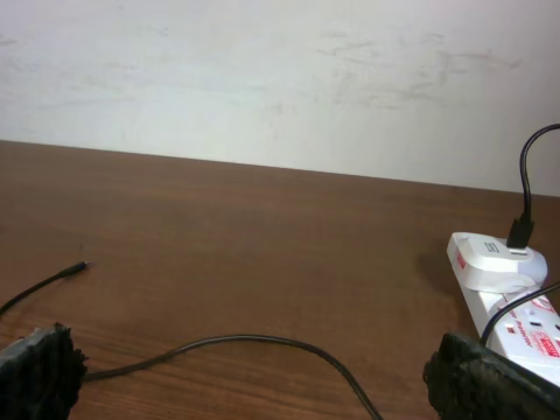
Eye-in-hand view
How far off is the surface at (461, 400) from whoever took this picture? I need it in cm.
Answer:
I'd say 8.9 cm.
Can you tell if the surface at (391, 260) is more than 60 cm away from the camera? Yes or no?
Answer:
no
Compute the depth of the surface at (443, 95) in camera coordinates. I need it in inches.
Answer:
About 21.7 in from the camera.
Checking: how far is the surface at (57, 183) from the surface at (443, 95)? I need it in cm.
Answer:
Close to 57.4 cm.
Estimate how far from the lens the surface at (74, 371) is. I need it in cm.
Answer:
It's about 9.8 cm away.
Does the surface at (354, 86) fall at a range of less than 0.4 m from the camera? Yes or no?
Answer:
no
